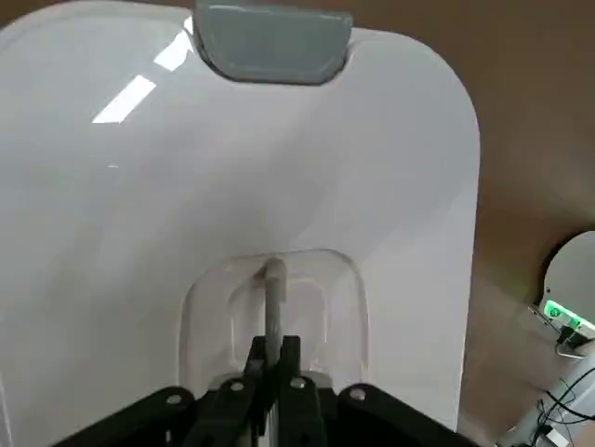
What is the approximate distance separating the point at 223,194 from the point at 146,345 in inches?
2.92

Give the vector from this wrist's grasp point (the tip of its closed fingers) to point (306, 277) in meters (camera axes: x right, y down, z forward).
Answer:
(0.012, -0.028, 0.023)

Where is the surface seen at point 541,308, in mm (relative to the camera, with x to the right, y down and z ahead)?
(405, 139, 596)

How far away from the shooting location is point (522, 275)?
571mm

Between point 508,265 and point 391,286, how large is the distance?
46.3 centimetres

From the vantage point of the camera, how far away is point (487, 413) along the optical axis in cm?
68.5

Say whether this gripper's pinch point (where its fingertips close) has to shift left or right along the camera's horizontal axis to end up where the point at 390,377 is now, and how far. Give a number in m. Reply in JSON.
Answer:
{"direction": "right", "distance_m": 0.060}

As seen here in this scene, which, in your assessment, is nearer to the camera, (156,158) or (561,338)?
(156,158)

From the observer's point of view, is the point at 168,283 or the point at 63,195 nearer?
the point at 63,195

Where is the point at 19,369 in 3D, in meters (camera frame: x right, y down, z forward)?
(-0.108, 0.056, 0.138)

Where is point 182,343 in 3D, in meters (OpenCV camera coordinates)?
(-0.053, 0.054, 0.164)

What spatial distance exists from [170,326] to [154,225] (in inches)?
1.81

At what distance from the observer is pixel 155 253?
14.7 centimetres

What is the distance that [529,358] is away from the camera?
25.72 inches

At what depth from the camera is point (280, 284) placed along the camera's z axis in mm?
162

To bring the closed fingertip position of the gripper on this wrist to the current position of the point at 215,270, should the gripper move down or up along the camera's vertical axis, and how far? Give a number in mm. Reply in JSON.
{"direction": "up", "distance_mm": 34}

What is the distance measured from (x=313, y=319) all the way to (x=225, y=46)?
5.19 inches

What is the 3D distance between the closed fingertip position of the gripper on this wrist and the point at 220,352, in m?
0.036

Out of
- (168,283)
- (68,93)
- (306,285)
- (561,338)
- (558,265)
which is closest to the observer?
(68,93)

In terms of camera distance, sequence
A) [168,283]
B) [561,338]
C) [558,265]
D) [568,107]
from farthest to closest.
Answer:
1. [561,338]
2. [558,265]
3. [568,107]
4. [168,283]

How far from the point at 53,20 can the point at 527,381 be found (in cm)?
84.5

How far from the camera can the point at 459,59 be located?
0.396 m

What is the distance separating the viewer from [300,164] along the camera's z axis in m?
0.158

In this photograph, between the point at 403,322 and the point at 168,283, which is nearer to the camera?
the point at 168,283

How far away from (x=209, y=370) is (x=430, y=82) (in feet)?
0.571

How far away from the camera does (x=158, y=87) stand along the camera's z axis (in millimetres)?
133

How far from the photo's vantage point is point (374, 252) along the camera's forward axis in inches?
7.10
